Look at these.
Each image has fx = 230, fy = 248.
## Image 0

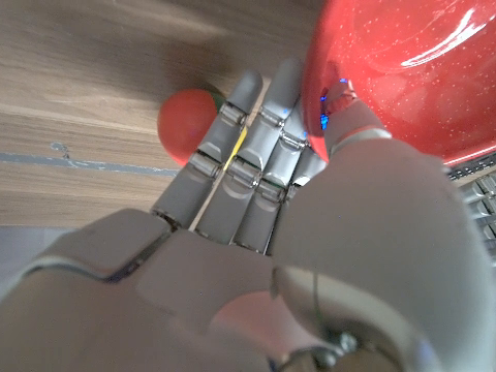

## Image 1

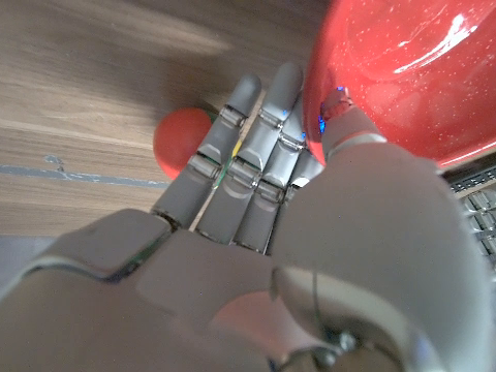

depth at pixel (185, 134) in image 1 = 15.4 centimetres
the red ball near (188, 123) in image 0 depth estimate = 15.3 centimetres
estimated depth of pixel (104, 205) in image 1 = 33.3 centimetres
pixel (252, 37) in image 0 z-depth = 14.9 centimetres
